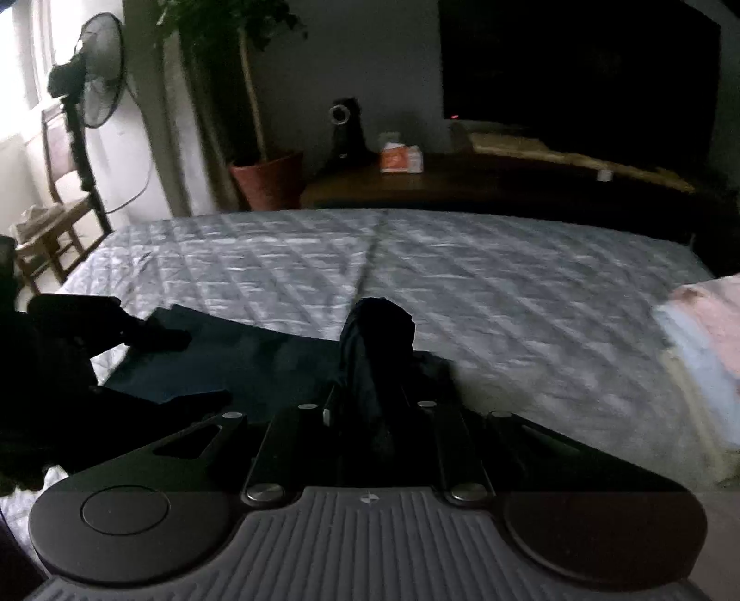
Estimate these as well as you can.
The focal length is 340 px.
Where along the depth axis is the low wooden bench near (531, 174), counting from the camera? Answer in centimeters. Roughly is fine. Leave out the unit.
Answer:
79
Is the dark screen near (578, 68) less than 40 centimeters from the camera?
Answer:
No.
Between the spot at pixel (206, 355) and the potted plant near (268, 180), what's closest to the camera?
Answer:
spot at pixel (206, 355)
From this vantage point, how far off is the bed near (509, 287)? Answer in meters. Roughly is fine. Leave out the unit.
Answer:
0.37
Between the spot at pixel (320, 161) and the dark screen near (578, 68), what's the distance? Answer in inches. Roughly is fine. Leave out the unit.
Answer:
37
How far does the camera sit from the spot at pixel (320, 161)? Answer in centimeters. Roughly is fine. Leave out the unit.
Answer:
117
